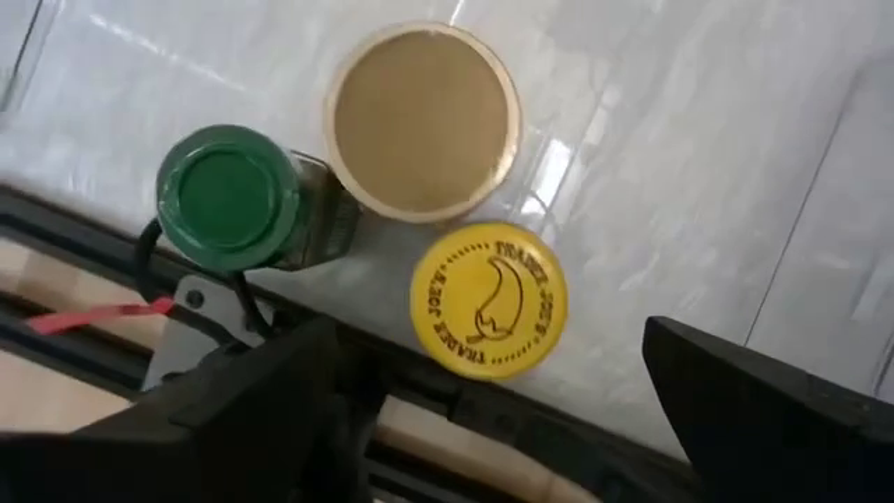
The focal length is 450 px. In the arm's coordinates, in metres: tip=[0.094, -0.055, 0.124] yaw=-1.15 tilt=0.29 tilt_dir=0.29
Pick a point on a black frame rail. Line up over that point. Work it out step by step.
Black frame rail: at (461, 405)
Where the gripper would land: (480, 312)
Gap right in the image: about -0.001 m
Gap up in the image: about -0.064 m
Image right, in the arm's axes = (cos(yaw), sin(yaw)) = (cos(-1.15), sin(-1.15)) = (0.408, -0.913)
Image up, in the arm's axes = (-sin(yaw), cos(yaw)) = (0.913, 0.408)
Move = gap right * image right + gap up * image up = -0.001 * (0.408, -0.913) + (-0.064) * (0.913, 0.408) = (-0.059, -0.025) m
Goal = tip + move = (0.094, -0.055) + (-0.059, -0.025) = (0.035, -0.080) m
Length of the move = sqrt((-0.059)^2 + (-0.025)^2) = 0.064 m
Lined up before the move (within 0.02 m)? 0.064 >= 0.02, so no
